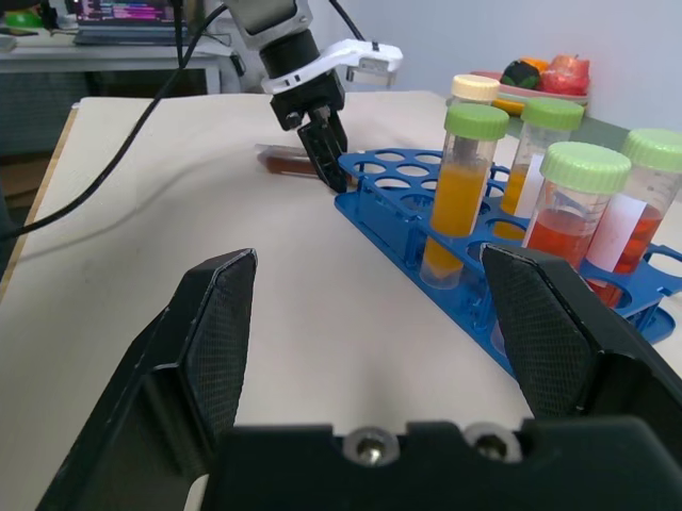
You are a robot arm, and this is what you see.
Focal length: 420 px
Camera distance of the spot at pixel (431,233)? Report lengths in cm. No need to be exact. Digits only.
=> 26
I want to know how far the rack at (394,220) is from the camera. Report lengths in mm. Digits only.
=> 294
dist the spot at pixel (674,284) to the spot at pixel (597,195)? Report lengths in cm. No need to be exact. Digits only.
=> 10
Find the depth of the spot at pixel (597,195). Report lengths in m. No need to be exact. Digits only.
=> 0.18
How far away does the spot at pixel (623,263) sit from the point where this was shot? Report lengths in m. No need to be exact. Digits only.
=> 0.23
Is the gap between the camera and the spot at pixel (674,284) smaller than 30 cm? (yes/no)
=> yes
